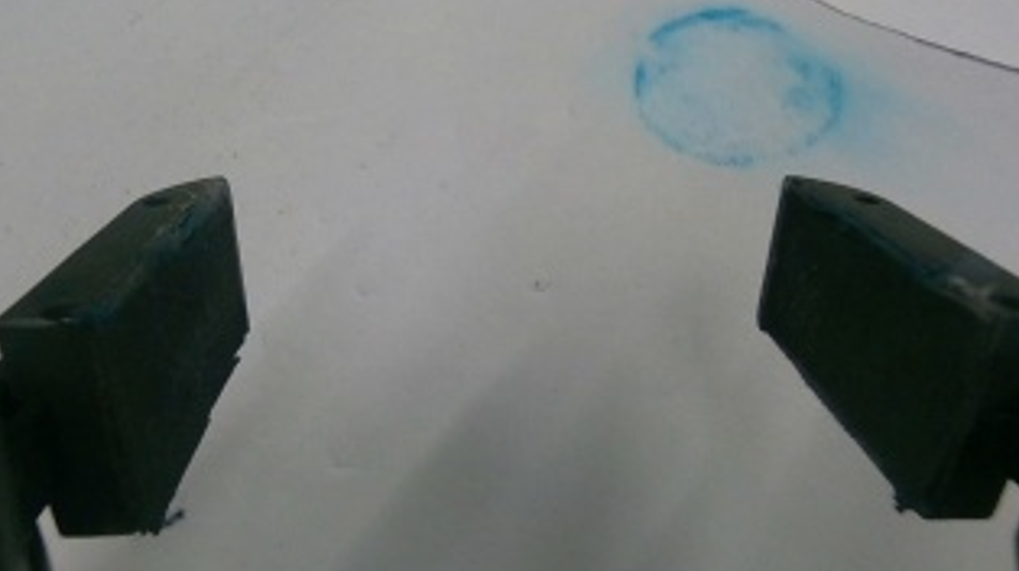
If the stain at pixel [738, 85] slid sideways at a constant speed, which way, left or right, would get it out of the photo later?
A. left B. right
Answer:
A. left
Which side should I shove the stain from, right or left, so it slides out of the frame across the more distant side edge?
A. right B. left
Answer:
A. right
